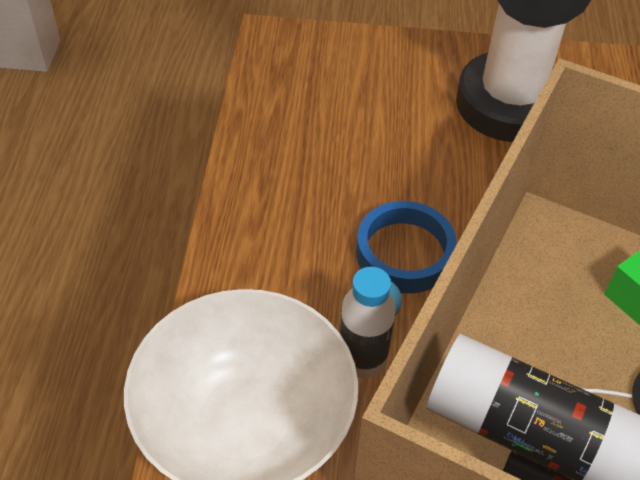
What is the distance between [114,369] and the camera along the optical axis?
1593 mm

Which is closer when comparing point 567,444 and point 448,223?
point 567,444

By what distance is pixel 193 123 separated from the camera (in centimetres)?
197.7

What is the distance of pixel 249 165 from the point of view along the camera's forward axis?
0.941m

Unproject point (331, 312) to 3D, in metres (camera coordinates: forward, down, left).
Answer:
(0.830, 0.067, -0.011)

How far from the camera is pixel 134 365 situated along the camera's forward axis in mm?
724

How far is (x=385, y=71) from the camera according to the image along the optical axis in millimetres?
1037

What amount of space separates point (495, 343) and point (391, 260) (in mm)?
130

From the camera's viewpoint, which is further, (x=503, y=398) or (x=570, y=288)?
(x=570, y=288)

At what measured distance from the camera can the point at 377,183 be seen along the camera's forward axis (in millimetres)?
929

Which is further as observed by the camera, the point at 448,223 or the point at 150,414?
the point at 448,223

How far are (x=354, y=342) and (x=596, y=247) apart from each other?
11.32 inches

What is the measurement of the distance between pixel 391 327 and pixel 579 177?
270 millimetres

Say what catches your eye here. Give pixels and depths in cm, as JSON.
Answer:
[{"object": "bottle", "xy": [368, 320], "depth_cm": 72.1}]

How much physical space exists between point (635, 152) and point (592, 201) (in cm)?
8.2

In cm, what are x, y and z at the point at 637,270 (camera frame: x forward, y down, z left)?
(80.8, 2.7, -28.6)

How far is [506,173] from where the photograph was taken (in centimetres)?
71.1

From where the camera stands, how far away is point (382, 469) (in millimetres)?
618
